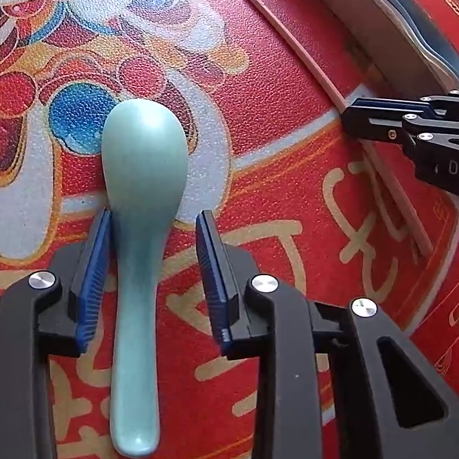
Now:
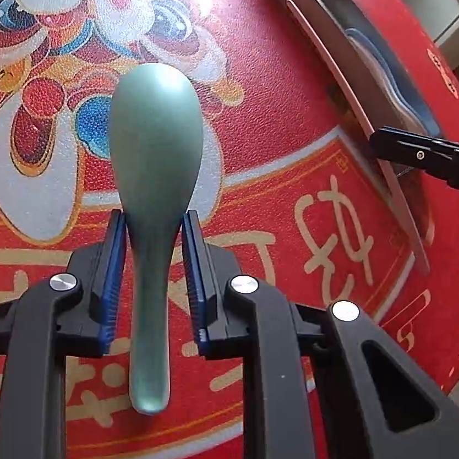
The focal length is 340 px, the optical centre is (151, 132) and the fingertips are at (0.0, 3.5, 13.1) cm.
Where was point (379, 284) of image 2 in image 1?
[426, 264]
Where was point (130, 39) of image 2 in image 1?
[109, 15]
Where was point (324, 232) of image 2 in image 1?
[360, 211]
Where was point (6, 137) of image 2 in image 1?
out of view
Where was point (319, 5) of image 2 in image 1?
out of view
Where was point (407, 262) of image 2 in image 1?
[454, 234]
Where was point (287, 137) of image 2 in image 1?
[305, 103]
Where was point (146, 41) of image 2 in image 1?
[127, 14]
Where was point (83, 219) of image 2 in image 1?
[64, 230]
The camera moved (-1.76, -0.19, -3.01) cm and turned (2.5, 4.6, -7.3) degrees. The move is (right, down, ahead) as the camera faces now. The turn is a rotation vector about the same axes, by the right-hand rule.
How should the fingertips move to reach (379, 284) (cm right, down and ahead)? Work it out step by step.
Same point in image 1: (426, 264)
Lens distortion: too large to triangulate
Depth by eye: about 17.9 cm
Right of the camera: about 15.8 cm
Down from the camera: about 10.6 cm
Offset = (right, down, depth) - fingertips = (15.8, 10.6, 17.9) - (0.0, 3.5, 13.1) = (15.8, 7.1, 4.8) cm
Between the fingers? no
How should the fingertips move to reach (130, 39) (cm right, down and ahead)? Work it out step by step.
Same point in image 1: (109, 15)
Lens distortion: small
Corrected for the turn = (109, 15) rotated by (-2.5, -4.6, 7.3) degrees = (96, 24)
Parallax in x = 96 - 130 = -34 px
Pixels from centre = 96 - 151 = -55 px
Depth = (focal length * move right - pixels from centre * move ahead) / parallax = (340 * (-1.76) - (-55) * (-3.01)) / (-34) = (-598.4 - 165.55) / (-34) = -763.95 / (-34) = 22.5 cm
Right of the camera = (x - centre x) * depth / focal length = (130 - 151) * 22.5 / 340 = -1.4 cm
Down from the camera = (y - centre y) * depth / focal length = (39 - 132) * 22.5 / 340 = -6.2 cm
Offset = (right, down, depth) - fingertips = (-1.4, -6.2, 22.5) - (0.0, 3.5, 13.1) = (-1.4, -9.7, 9.4) cm
Between the fingers? no
